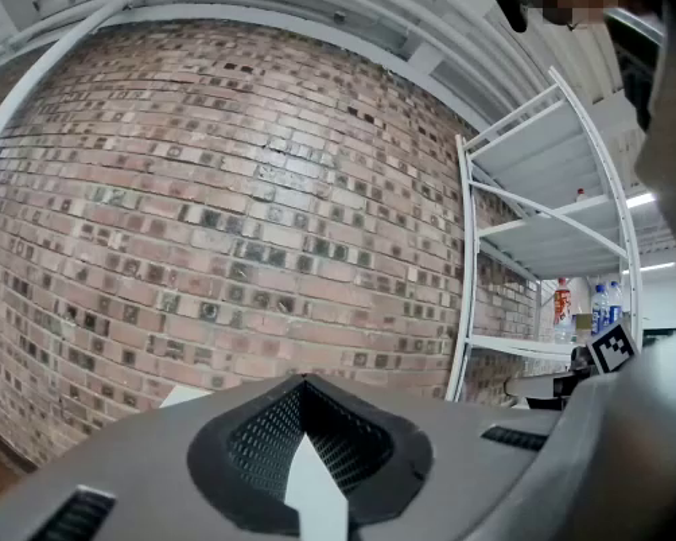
| the spot at (397, 319) camera distance | 0.671 m |
| the spot at (243, 139) camera distance | 0.528 m |
| the spot at (486, 268) camera distance | 0.926 m |
| the spot at (366, 124) camera distance | 0.728 m |
| the spot at (362, 106) camera distance | 0.737 m |
| the spot at (455, 285) camera distance | 0.806 m |
| the spot at (319, 125) range from camera | 0.641 m |
| spatial distance the spot at (362, 106) to the spot at (455, 285) | 0.849 m |
